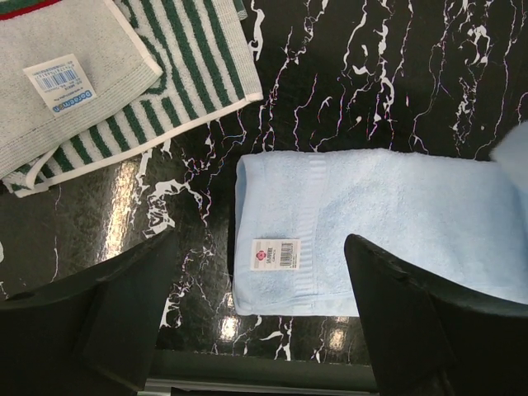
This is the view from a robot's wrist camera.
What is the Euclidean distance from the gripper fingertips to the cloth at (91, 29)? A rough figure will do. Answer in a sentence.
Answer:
The Euclidean distance from the gripper fingertips to the cloth at (91, 29) is 22 cm.
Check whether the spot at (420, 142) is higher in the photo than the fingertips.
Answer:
Yes.
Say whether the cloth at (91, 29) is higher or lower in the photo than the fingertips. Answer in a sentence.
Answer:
In the photo, the cloth at (91, 29) appears higher than the fingertips.
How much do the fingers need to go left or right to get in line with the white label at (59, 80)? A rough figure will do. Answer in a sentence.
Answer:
With respect to the gripper tips, the lateral displacement of the white label at (59, 80) is 15 cm to the left.
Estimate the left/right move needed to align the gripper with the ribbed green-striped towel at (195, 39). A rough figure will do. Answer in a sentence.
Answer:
Relative to the jaws, the side-to-side position of the ribbed green-striped towel is 6 cm to the left.
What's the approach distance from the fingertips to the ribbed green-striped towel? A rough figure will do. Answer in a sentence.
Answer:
Counting only the direction the gripper points, the ribbed green-striped towel is ahead of the jaw tips by 20 cm.
